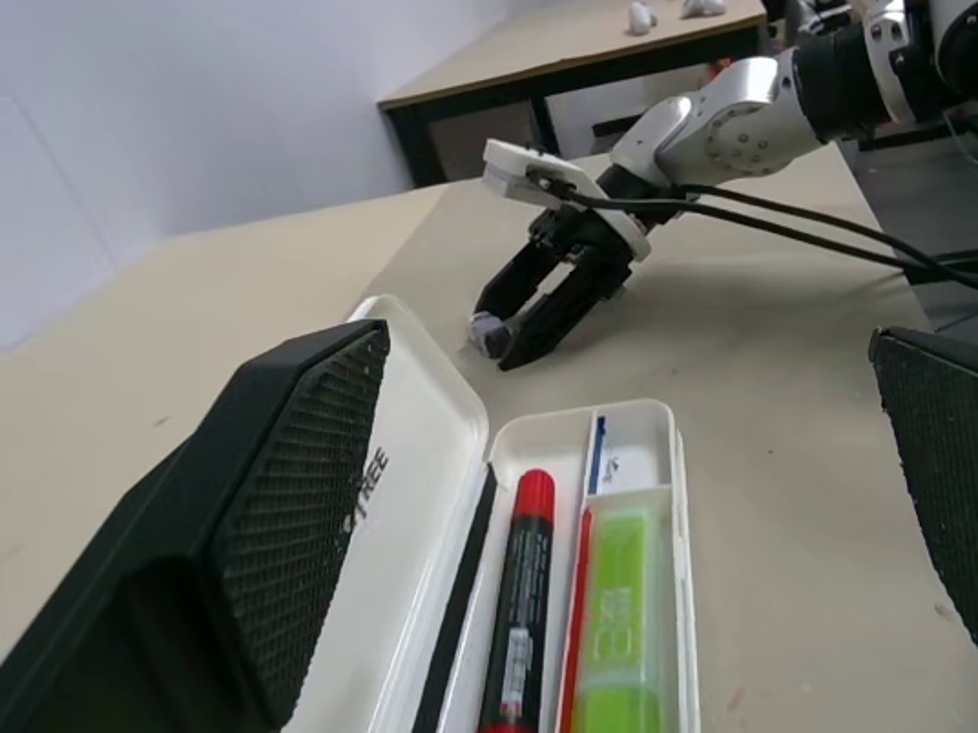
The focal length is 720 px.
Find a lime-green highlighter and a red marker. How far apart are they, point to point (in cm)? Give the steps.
Lime-green highlighter: at (617, 682), depth ~ 20.9 cm
Red marker: at (513, 691), depth ~ 21.3 cm
Difference in the image plane ~ 3.1 cm
Depth difference = 21.3 - 20.9 = 0.4 cm
Straight-line distance = sqrt(difference in the image plane**2 + depth difference**2) = sqrt(3.1**2 + 0.4**2) = 3.1 cm
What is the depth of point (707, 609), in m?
0.245
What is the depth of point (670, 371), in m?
0.373
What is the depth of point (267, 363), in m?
0.078
